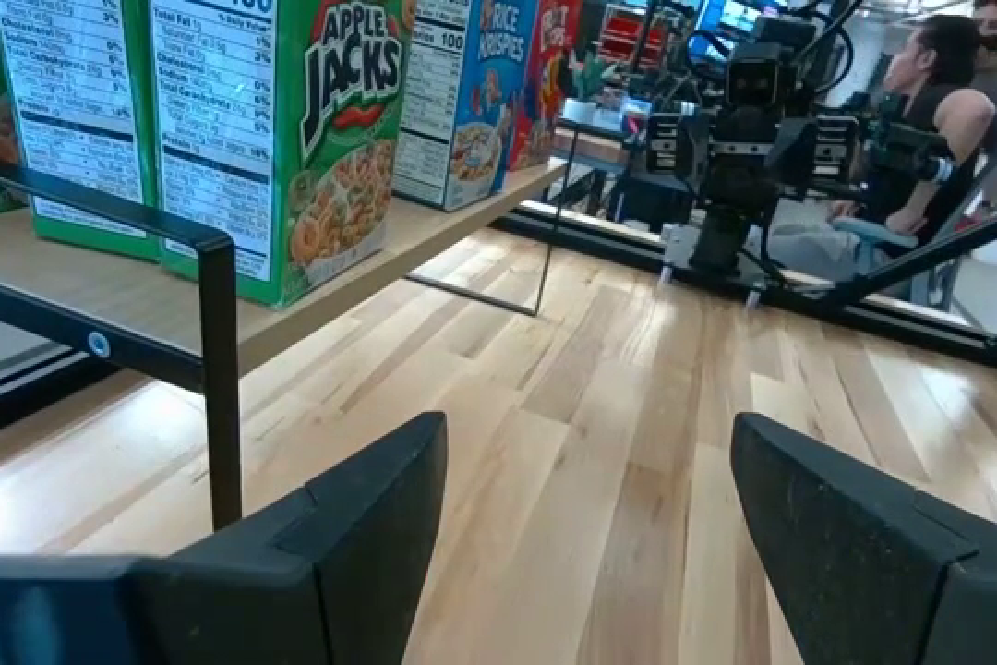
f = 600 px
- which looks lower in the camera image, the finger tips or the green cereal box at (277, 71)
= the finger tips
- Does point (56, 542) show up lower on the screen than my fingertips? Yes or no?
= yes
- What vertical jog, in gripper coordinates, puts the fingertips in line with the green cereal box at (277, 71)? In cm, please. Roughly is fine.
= up by 7
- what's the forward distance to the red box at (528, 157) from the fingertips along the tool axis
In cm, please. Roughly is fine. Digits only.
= 36
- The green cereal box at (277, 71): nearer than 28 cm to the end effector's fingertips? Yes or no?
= yes
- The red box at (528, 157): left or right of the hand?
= left
